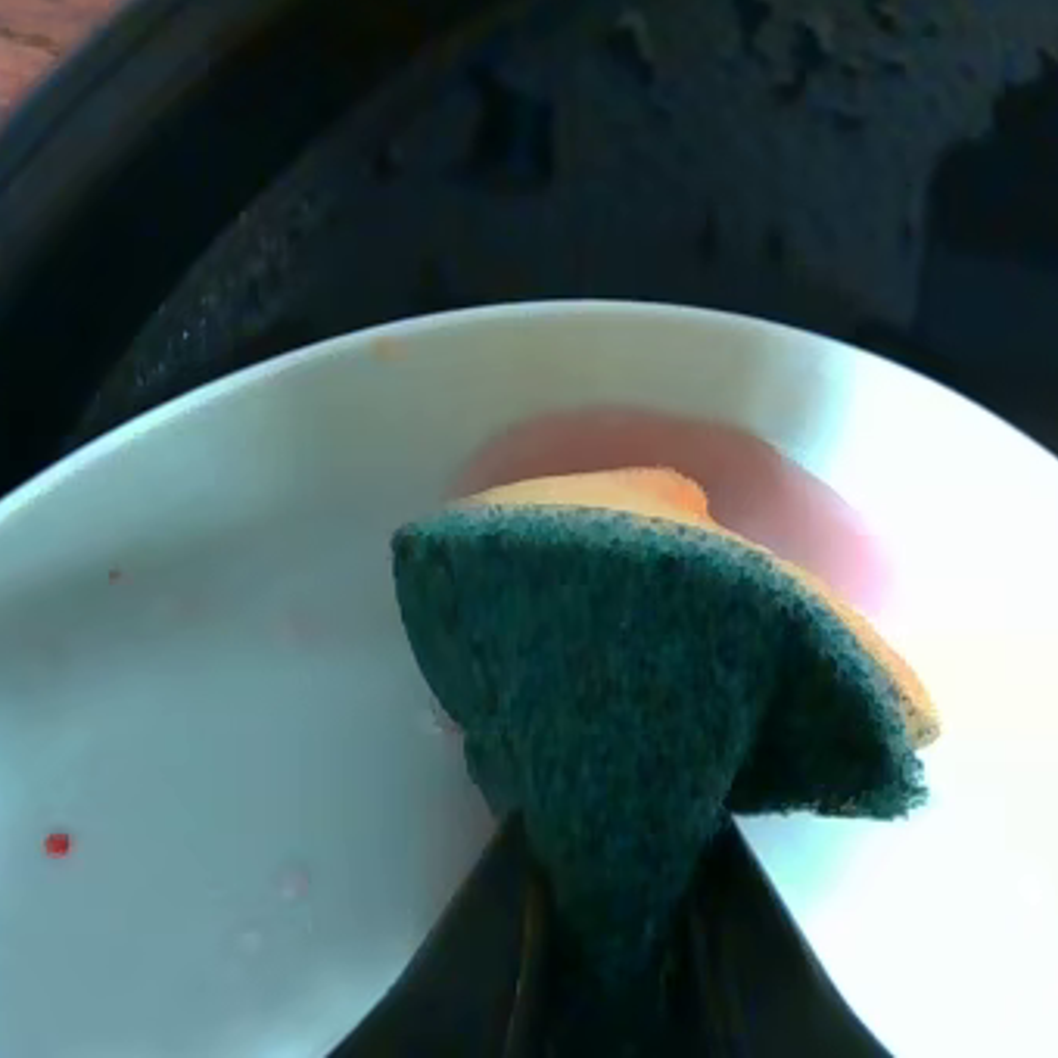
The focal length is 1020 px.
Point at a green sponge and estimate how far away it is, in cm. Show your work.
Position in the image: (658, 679)
Opposite edges: (475, 780), (806, 583)
Apparent span = sqrt((806 - 475)**2 + (780 - 583)**2) = 385 px
Real span ~ 3.3 cm
Depth = focal length * real span / apparent span = 1020 * 3.3 / 385 = 8.7 cm
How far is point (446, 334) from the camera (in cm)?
10.5
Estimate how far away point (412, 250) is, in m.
0.12
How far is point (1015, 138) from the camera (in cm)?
14.5
